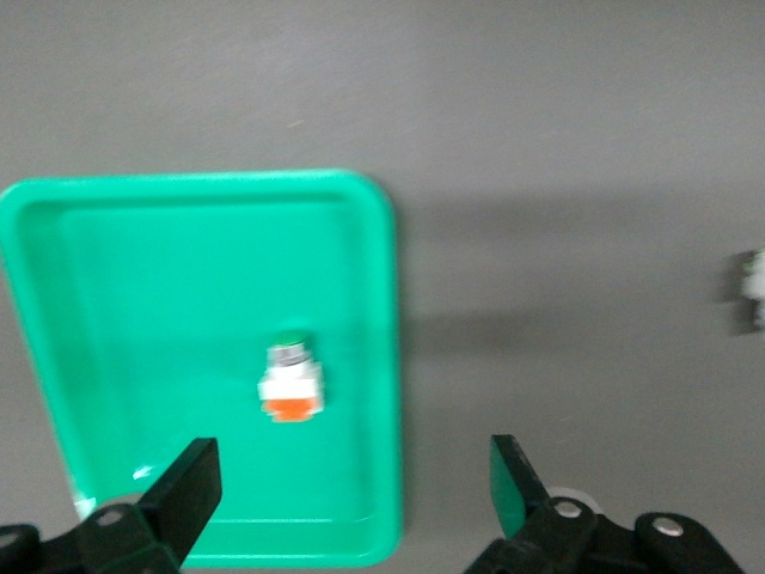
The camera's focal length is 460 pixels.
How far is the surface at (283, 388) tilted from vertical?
84°

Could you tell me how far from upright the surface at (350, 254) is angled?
85°

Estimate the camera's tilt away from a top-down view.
18°

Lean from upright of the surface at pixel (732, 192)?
90°

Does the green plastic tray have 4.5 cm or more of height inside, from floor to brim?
No

